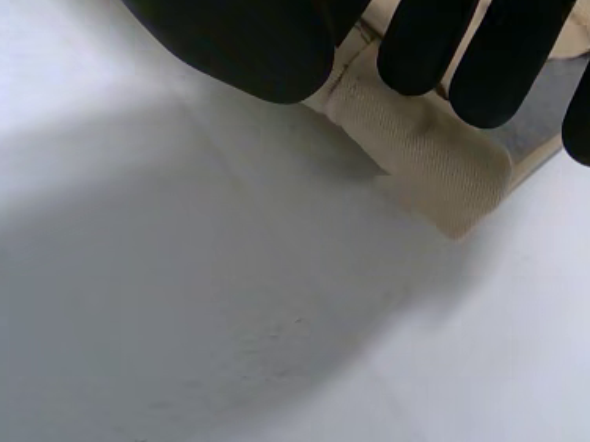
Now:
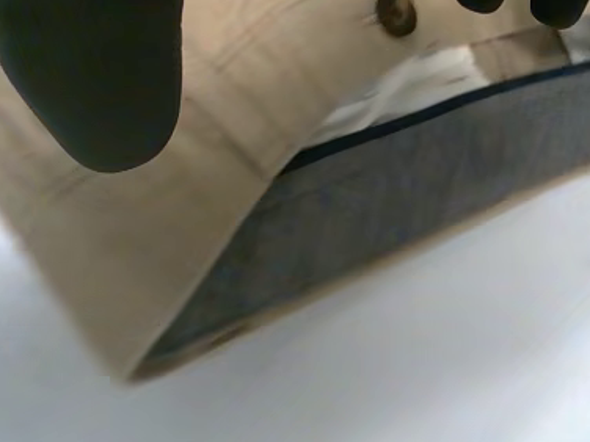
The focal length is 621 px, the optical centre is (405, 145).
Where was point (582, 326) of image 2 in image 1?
out of view
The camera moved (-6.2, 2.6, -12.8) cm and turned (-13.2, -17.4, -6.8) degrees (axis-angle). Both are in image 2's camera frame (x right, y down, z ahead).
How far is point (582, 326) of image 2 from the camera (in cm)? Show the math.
In image 1: out of view, so can't triangulate
Depth by eye ≈ 23.5 cm
